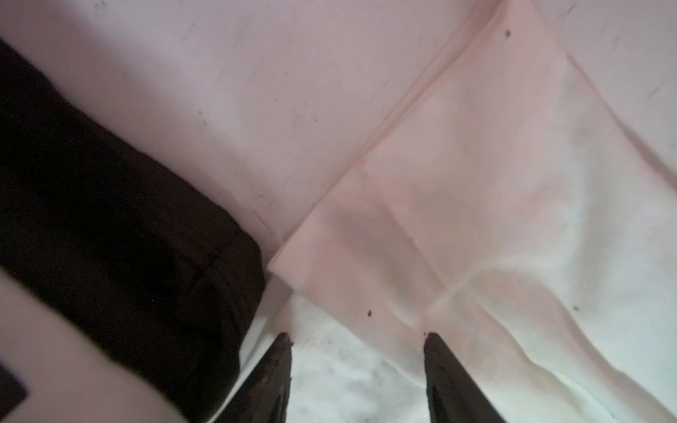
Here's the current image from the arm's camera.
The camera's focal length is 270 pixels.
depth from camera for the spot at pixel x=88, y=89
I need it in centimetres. About 8.7 centimeters
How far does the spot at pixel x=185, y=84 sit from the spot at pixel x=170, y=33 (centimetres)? About 1.3 centimeters
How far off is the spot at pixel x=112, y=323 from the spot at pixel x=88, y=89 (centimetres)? About 6.5 centimeters
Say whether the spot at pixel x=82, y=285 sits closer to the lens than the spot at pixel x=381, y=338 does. Yes
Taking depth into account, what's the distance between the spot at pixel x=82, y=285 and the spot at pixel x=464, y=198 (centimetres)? About 11.6 centimeters
